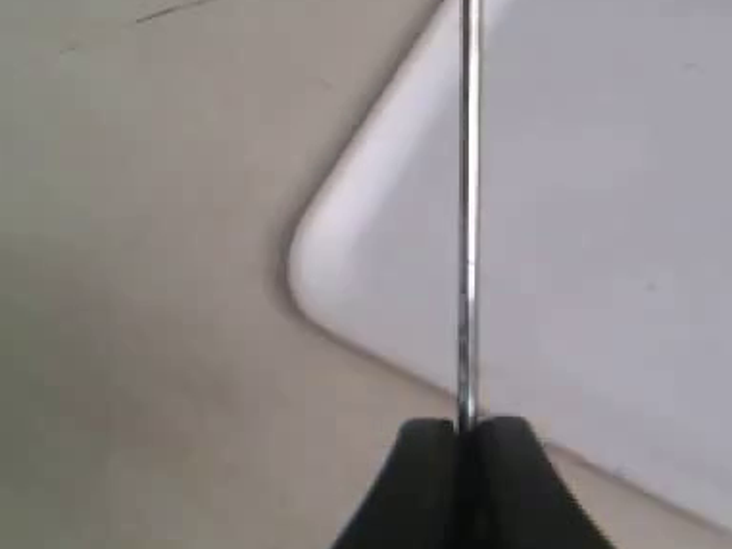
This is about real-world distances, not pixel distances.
The Euclidean distance from point x=31, y=214 to point x=694, y=371 measures 0.278 metres.
Point x=73, y=71 is at a depth of 0.436 metres.
Looking at point x=694, y=371 and point x=150, y=217, the camera sits closer to point x=694, y=371.
Measured from the camera, the farther of point x=506, y=231 and point x=31, y=214 is point x=31, y=214.
The depth of point x=204, y=283 is 0.338 metres.
Point x=317, y=133 sits 0.345 metres from the camera.
Measured in 3D, the distance from point x=73, y=71 to point x=317, y=133 is 0.150 metres.
